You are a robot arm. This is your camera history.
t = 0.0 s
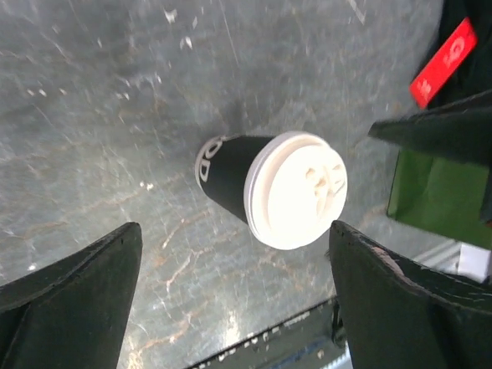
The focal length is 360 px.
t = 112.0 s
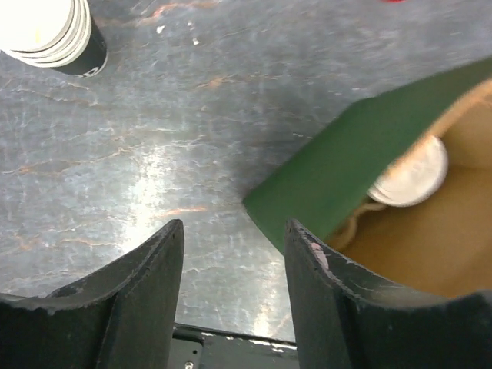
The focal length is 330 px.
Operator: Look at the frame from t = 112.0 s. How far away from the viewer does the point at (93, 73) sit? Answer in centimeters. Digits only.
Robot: 40.5
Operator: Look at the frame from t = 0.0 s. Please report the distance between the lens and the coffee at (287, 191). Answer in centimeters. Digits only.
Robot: 25.7
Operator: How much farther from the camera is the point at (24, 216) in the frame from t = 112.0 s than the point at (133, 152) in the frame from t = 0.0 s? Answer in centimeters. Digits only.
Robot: 11.8
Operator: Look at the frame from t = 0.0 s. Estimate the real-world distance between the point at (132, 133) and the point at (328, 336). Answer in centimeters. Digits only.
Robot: 41.9
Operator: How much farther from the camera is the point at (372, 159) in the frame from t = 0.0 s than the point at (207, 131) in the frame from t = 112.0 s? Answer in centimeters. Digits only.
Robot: 6.9
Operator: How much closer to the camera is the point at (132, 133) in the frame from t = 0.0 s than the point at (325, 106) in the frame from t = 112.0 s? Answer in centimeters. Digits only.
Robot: 16.1
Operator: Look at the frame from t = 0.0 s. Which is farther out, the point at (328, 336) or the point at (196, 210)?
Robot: point at (328, 336)
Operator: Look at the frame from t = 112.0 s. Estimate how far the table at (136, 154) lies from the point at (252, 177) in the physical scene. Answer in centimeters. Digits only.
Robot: 15.7
